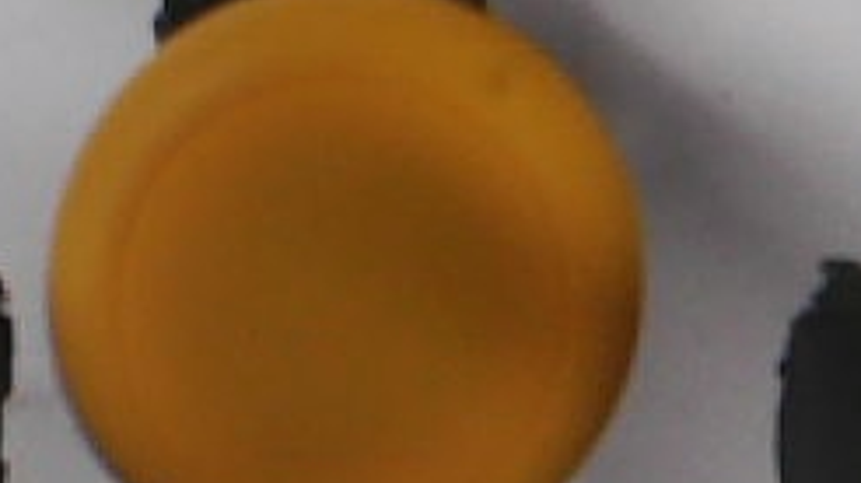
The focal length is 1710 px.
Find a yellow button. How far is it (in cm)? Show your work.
Pixel: (344, 288)
Endpoints: (50, 280), (638, 280)
Span in the image = 638 - 50 = 588 px
Actual span ≈ 3.7 cm
Depth = focal length * actual span / span in the image = 1710 * 3.7 / 588 = 10.8 cm
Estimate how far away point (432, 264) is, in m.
0.107
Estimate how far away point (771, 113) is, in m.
0.185
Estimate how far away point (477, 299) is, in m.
0.108
